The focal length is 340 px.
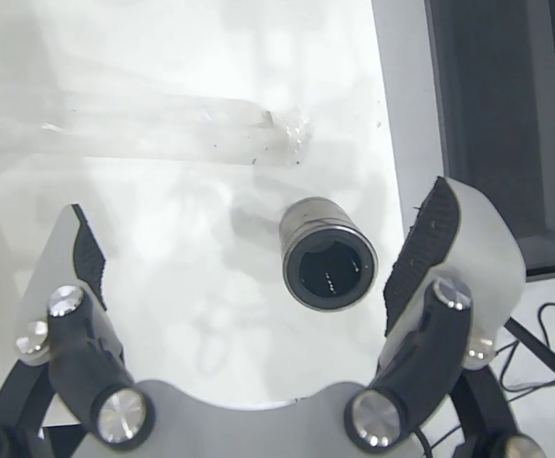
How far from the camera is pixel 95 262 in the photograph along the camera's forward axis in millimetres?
101

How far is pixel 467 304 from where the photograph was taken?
3.16 inches

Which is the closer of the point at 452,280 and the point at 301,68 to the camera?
the point at 452,280

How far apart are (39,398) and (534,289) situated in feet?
3.733

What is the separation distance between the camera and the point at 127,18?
0.206m

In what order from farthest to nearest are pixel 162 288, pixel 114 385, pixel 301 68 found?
pixel 162 288 > pixel 301 68 > pixel 114 385

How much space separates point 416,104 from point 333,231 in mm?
754

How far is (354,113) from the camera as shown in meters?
0.227

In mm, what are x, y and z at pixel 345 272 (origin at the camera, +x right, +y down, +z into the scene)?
(37, 25, 195)

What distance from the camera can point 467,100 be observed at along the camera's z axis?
75.0 centimetres

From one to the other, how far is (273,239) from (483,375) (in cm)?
18.1

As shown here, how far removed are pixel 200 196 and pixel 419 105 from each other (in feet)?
2.416

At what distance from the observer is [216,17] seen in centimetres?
20.7

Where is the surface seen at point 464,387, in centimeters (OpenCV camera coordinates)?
(4.5, 3.8, 8.4)

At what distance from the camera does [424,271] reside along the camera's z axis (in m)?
0.091

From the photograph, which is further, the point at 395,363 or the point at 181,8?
the point at 181,8

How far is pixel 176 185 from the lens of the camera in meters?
0.242
